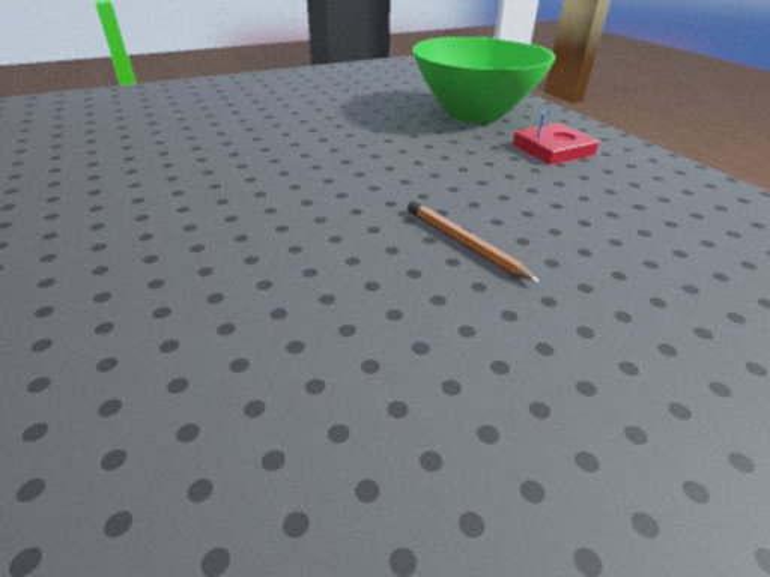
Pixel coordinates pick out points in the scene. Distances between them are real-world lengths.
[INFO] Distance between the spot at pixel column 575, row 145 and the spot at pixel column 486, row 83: 0.116 m
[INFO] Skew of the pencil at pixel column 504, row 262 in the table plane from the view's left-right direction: 52 degrees
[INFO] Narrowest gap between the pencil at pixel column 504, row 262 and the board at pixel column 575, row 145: 0.172 m
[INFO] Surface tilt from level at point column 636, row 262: 0 degrees
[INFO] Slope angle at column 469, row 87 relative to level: 60 degrees
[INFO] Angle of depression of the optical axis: 38 degrees
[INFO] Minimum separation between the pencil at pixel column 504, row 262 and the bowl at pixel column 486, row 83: 0.198 m
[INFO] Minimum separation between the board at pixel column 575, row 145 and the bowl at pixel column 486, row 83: 0.045 m
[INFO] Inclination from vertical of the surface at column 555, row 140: 85 degrees
